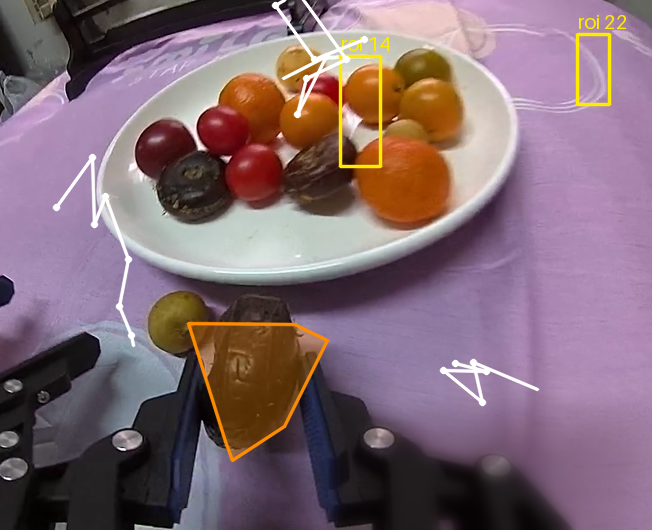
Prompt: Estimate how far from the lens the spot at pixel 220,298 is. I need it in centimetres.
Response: about 17.8 cm

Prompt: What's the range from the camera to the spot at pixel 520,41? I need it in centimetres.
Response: about 27.6 cm

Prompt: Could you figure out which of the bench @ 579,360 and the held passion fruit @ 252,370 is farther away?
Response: the bench

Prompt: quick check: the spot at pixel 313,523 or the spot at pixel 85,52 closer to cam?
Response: the spot at pixel 313,523

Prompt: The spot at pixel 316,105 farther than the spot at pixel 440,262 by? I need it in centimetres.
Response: about 3.5 cm

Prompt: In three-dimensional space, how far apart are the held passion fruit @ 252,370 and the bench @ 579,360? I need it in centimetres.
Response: about 12.4 cm

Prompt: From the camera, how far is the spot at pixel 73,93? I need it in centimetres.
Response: about 43.6 cm

